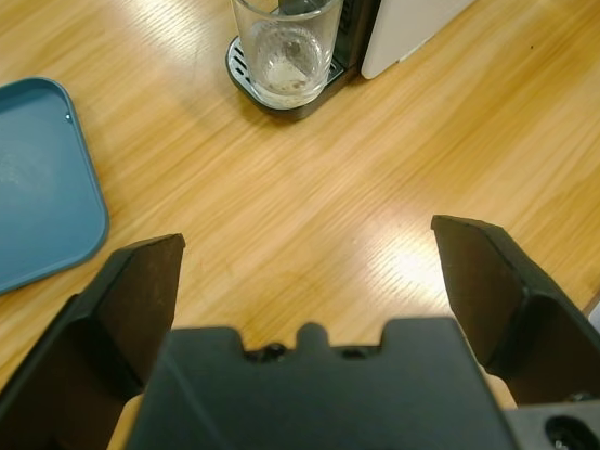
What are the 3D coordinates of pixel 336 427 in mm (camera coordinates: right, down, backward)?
(5, 25, -38)

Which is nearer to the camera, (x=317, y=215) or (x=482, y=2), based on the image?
(x=317, y=215)

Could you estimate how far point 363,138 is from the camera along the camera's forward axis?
294mm

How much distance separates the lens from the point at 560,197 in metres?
0.288

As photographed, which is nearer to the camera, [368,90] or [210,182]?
[210,182]

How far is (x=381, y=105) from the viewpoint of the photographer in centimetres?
30.5

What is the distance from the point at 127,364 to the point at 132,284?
0.069 feet

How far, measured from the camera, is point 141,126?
0.286m

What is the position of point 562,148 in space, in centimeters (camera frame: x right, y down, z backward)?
(24.4, -7.1, -30.3)

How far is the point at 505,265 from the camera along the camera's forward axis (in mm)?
80

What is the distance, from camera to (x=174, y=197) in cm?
27.0

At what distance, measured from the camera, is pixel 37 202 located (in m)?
0.260

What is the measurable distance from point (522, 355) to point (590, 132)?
1.122ft

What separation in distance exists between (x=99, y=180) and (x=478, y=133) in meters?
0.332

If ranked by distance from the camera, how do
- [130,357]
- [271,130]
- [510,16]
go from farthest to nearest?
[510,16], [271,130], [130,357]

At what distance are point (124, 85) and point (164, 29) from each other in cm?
6.6

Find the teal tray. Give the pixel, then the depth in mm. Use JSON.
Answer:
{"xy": [9, 189], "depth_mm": 262}

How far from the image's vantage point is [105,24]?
314mm
